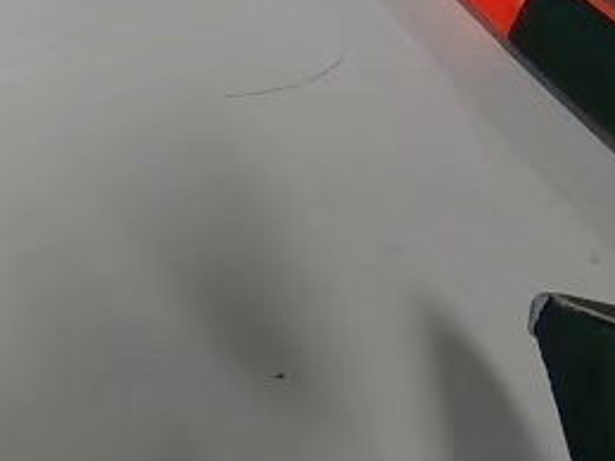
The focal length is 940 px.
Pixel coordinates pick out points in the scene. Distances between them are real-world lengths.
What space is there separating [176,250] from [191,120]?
0.024 meters

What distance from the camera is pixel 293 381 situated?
13.3cm

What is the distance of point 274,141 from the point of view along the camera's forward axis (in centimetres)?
15.3

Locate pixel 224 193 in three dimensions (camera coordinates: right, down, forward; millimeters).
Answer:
(-13, -6, 146)

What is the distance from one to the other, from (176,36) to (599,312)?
0.088 metres

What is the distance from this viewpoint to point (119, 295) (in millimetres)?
136

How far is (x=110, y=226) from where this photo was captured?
0.141m

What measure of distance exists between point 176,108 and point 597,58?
0.065 m

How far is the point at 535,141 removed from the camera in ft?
0.523

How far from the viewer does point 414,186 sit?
15.2 cm

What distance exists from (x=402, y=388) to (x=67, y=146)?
0.063 meters

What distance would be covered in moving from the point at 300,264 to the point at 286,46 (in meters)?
0.041

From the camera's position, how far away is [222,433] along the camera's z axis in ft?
0.420

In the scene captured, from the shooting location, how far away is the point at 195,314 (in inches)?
5.35

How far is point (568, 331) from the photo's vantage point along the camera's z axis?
4.14 inches

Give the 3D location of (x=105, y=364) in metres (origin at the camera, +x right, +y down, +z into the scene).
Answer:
(-0.029, 0.019, 0.131)

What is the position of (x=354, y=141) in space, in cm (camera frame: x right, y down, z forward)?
(0.7, -1.4, 15.5)

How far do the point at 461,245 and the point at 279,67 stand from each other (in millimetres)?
42
